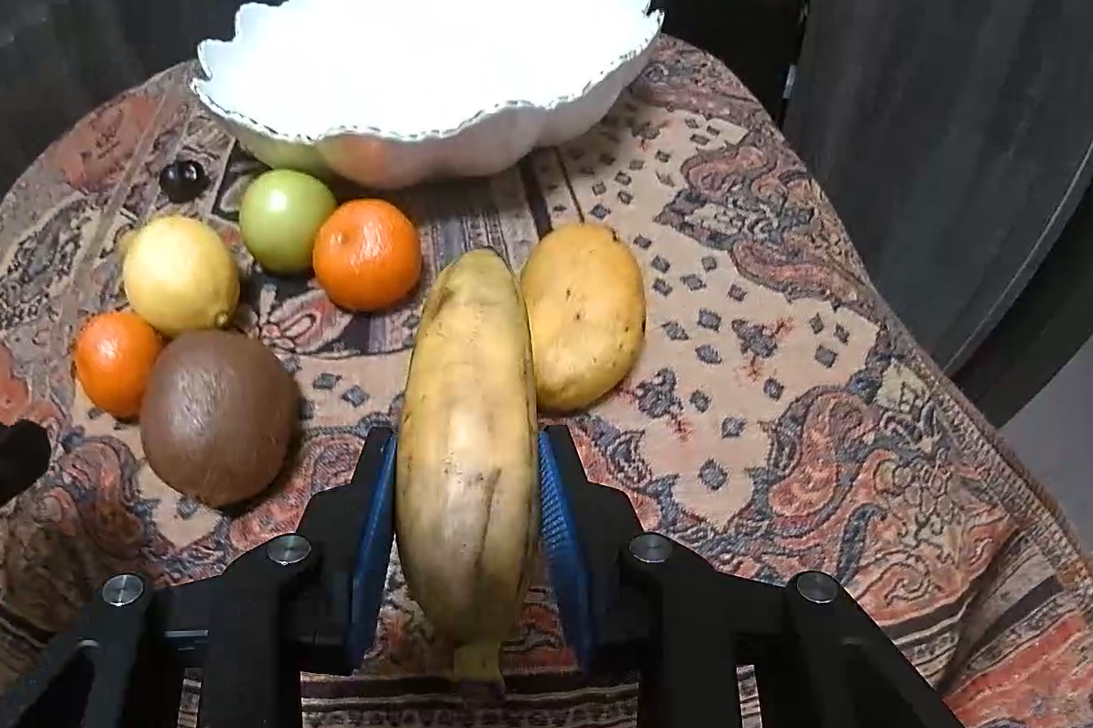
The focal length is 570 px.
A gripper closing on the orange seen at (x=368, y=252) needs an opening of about 46 millimeters.
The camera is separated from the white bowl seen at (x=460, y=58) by 379 millimeters.
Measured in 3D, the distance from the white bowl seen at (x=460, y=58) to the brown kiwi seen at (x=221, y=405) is 300 millimeters.
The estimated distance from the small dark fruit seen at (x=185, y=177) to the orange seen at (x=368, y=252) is 167 millimeters.
